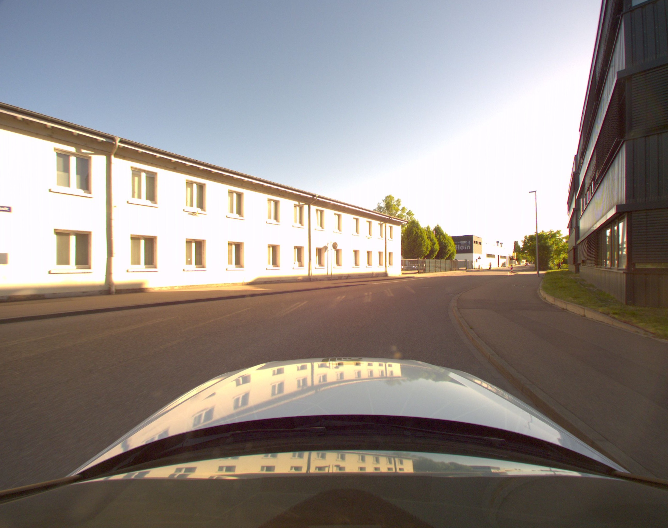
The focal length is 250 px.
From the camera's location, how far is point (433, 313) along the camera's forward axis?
7.90 metres

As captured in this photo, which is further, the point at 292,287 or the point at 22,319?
the point at 292,287

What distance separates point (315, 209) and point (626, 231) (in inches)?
650

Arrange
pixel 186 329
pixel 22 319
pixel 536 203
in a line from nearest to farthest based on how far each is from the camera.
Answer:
pixel 186 329
pixel 22 319
pixel 536 203

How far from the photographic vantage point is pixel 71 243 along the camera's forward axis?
9.95m

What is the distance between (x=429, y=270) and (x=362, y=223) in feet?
65.4

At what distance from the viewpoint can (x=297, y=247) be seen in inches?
739

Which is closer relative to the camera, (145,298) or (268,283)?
(145,298)

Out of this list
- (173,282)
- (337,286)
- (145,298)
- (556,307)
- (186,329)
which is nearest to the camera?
(186,329)

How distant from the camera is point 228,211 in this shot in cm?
1488

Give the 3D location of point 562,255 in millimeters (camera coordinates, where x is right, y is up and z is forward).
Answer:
(48940, 1572, 54744)

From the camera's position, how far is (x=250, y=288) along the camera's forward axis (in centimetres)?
1350

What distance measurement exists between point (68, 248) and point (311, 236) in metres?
12.9

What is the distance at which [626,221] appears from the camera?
685 cm

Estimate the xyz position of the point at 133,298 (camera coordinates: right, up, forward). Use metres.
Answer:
(-7.85, -1.37, 9.54)

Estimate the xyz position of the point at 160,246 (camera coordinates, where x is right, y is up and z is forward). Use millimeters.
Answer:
(-8518, 743, 11943)

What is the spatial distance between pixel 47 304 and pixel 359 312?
10.1m

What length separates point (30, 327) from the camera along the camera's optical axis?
5.68 metres

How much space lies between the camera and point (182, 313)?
7325 mm

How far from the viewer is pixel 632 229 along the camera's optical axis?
667 centimetres

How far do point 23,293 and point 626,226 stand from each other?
63.1 feet

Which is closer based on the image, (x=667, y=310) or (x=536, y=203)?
(x=667, y=310)

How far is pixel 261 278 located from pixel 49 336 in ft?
36.6
